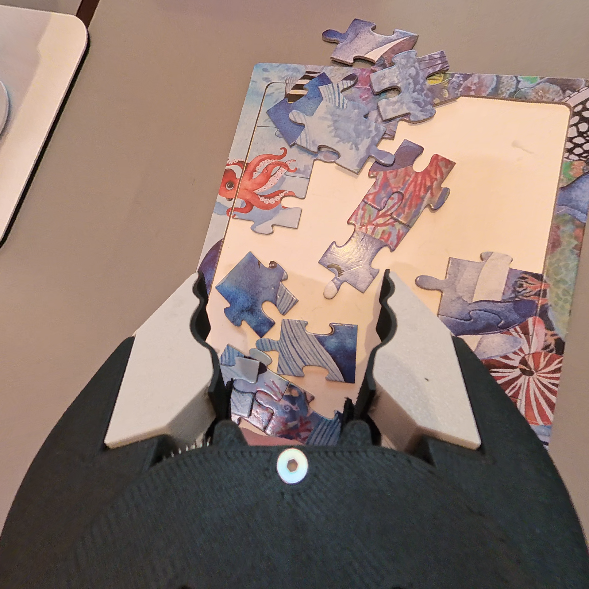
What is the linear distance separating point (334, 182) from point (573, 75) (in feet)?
0.487

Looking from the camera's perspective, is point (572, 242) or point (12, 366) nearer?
point (572, 242)

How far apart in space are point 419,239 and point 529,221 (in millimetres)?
59

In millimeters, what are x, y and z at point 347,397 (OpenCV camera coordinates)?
(31, 60, 145)

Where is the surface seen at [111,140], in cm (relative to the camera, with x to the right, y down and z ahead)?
(-14.4, -12.2, 19.5)

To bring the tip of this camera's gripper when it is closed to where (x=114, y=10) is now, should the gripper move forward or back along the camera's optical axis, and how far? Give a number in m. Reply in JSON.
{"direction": "forward", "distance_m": 0.060}

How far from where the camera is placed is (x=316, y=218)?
16.1cm

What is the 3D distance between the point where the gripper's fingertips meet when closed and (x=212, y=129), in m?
0.125

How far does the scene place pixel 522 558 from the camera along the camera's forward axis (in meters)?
0.041

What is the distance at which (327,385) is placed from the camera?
0.485ft

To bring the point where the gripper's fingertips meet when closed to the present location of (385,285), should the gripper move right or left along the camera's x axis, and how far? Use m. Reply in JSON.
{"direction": "right", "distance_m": 0.044}

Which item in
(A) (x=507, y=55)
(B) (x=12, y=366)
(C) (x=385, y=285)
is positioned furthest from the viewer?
(B) (x=12, y=366)

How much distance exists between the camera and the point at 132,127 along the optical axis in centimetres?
19.4

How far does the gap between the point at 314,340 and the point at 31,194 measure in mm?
258

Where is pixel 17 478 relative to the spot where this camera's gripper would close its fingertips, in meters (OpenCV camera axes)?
(-0.195, 0.145, 0.022)

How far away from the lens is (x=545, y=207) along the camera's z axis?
13.9cm

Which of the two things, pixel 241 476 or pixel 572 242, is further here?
pixel 572 242

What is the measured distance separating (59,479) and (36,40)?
1.178 feet

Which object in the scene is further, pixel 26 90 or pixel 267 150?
pixel 26 90

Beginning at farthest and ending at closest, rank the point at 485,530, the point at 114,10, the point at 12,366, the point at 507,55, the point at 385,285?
the point at 114,10 → the point at 12,366 → the point at 507,55 → the point at 385,285 → the point at 485,530

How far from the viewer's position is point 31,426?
177 mm

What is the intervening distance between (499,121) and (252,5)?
7.78 inches

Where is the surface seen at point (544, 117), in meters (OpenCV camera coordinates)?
(0.146, -0.103, 0.144)

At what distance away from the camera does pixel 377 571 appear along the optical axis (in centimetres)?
3.7

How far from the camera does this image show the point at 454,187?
0.148 m

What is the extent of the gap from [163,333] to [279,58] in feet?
0.687

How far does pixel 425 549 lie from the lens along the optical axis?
39 mm
